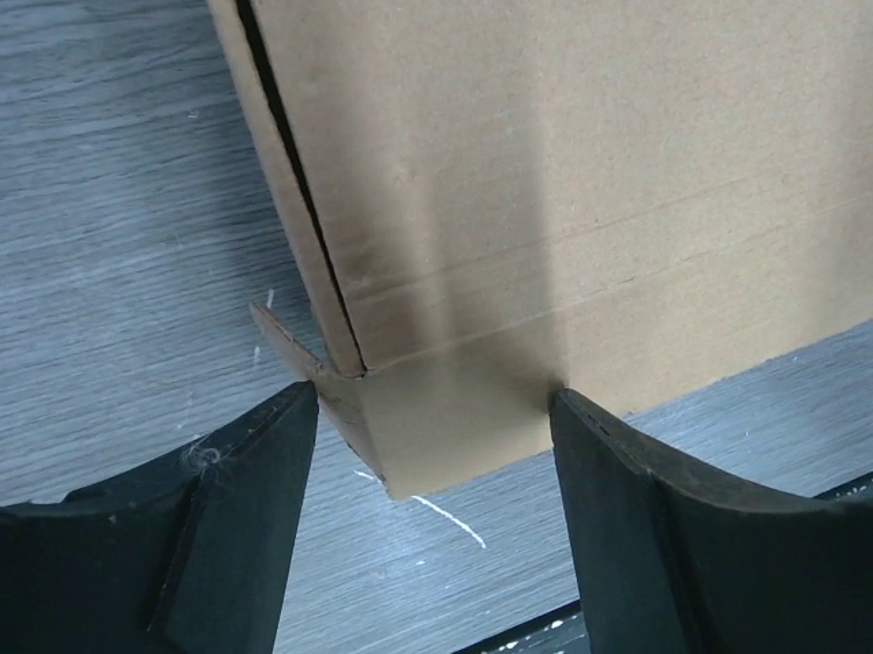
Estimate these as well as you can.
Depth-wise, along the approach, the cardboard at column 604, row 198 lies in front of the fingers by 0.020m.
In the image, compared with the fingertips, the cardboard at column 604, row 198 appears higher.
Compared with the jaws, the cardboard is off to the right.
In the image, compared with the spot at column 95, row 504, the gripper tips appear higher.
